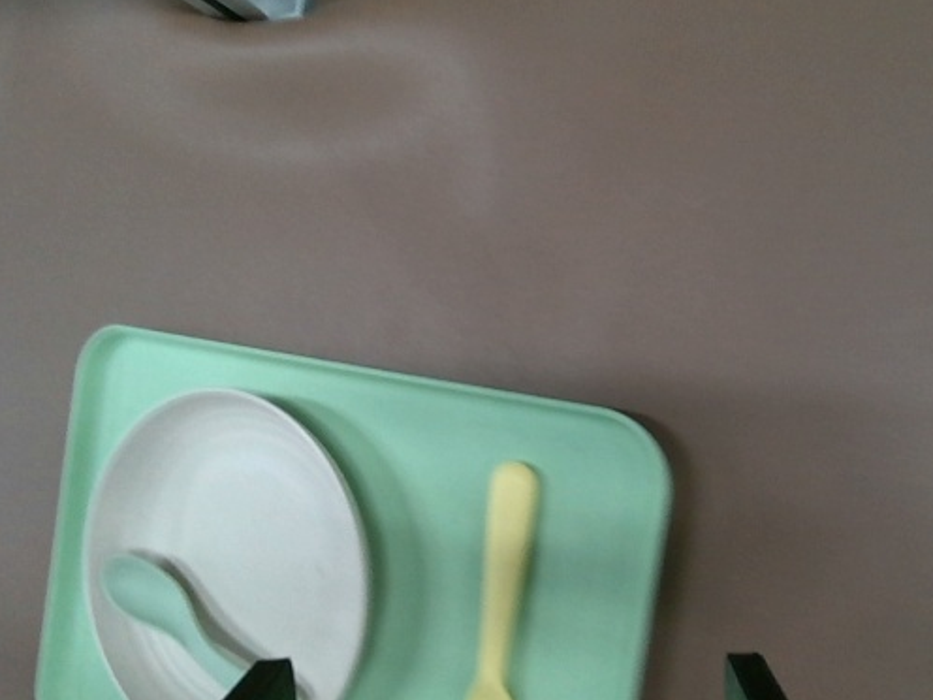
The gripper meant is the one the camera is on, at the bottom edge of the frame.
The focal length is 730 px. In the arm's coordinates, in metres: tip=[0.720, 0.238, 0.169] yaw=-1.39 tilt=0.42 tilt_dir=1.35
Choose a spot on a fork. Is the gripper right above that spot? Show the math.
Fork: pixel (501, 606)
Where the gripper would land: (679, 551)
Offset right in the picture: about -0.086 m
Offset up in the picture: about -0.029 m
Picture right, in the arm's axes = (cos(yaw), sin(yaw)) = (cos(-1.39), sin(-1.39)) = (0.180, -0.984)
Picture up, in the arm's axes = (-sin(yaw), cos(yaw)) = (0.984, 0.180)
Move = offset right * picture right + offset up * picture up = -0.086 * (0.180, -0.984) + (-0.029) * (0.984, 0.180) = (-0.044, 0.079) m
New position = tip + move = (0.720, 0.238) + (-0.044, 0.079) = (0.676, 0.317) m
Distance to move = sqrt((-0.044)^2 + 0.079^2) = 0.090 m
Lined up (within 0.02 m)? 0.090 >= 0.02, so no
